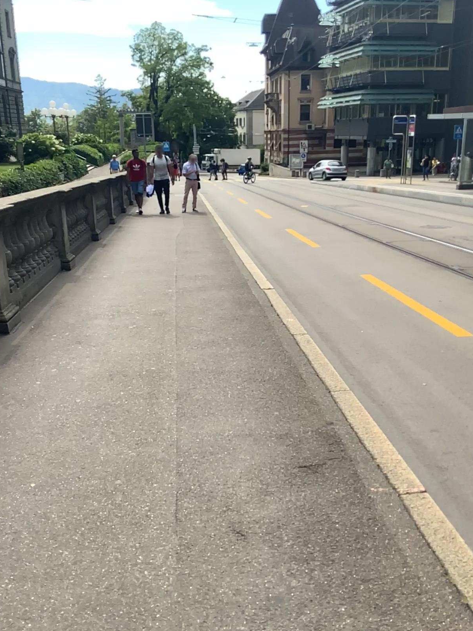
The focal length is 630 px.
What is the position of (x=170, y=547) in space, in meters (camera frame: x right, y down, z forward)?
(-0.26, 0.90, 2.43)

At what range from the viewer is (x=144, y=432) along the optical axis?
3.42 meters

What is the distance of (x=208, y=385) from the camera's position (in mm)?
4119

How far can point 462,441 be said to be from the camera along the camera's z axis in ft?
11.5

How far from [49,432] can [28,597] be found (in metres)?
1.33

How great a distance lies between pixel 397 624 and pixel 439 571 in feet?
1.17

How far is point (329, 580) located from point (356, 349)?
2899 mm

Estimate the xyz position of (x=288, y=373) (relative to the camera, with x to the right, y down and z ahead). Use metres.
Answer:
(0.36, 0.40, 4.37)

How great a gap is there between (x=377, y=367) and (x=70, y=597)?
3066 millimetres

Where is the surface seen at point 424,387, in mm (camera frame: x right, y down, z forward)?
(1292, 500, 4308)

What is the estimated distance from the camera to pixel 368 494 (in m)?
2.81

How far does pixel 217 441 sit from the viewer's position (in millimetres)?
3333

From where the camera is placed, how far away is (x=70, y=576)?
2251 mm

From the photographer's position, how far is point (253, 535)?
2.51 m

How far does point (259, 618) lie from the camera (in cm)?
206

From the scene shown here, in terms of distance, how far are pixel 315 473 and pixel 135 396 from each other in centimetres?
137

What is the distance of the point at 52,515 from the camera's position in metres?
2.63
